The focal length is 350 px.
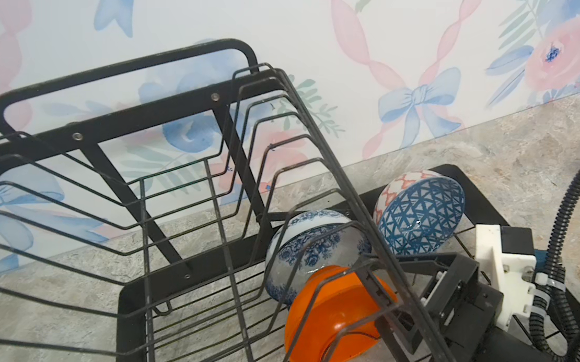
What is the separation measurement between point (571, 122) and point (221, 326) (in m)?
0.628

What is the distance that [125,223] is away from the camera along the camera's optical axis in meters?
0.559

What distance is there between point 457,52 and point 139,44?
415 millimetres

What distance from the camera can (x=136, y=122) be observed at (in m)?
0.289

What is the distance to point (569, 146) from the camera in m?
0.495

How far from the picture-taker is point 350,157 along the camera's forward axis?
574 mm

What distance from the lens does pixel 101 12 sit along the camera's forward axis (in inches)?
15.53

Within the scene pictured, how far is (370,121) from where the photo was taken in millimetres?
540

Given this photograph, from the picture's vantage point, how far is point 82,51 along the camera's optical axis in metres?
0.415

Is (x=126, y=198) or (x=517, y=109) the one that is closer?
(x=126, y=198)

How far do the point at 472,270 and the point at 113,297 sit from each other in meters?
0.434

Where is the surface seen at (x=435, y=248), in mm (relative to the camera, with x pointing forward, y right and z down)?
(414, 185, 80)

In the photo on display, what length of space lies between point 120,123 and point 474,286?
0.274 meters

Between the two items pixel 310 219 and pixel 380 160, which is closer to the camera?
pixel 310 219

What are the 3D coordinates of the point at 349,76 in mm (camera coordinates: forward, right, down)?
(486, 87, -135)

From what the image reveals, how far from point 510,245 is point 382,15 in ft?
1.047

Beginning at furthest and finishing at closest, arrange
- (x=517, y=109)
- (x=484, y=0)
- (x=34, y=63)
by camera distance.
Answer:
(x=517, y=109)
(x=484, y=0)
(x=34, y=63)

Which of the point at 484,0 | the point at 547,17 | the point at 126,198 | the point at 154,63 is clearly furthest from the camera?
the point at 547,17

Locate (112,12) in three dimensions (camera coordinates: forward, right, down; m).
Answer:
(0.396, -0.167, -0.154)

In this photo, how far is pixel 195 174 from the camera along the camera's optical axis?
1.757 ft

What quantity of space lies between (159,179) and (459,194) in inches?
15.68

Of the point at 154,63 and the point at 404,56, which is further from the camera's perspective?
the point at 404,56

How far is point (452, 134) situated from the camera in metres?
0.562
